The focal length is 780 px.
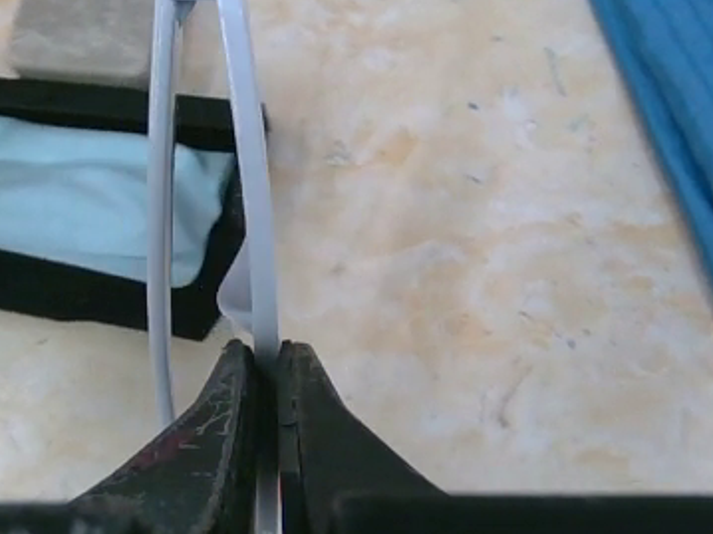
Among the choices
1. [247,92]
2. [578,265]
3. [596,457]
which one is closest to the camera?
[247,92]

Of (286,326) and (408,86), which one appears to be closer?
(286,326)

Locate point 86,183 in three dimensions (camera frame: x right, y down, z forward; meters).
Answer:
(-0.115, -0.035, 0.323)

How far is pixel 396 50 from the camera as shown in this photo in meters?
0.35

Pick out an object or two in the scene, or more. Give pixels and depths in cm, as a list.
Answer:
- light-blue cloth [50,193]: 32.2 cm
- counter [457,284]: 31.7 cm

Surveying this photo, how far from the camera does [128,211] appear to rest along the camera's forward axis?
12.45 inches

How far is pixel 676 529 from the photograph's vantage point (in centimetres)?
3.5

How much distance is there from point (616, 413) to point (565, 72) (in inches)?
5.75

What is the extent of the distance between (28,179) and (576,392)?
0.794 ft

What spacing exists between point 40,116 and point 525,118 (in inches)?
8.21

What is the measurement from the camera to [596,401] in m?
0.30

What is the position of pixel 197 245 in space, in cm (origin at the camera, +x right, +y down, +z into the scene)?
(-6.5, -0.9, 31.3)

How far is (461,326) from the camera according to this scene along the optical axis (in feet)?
1.02

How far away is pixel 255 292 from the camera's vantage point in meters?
0.12

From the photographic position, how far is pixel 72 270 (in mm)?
318

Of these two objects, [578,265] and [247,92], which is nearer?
[247,92]

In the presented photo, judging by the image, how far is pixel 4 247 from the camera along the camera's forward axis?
1.063 feet

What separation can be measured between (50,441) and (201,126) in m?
0.14
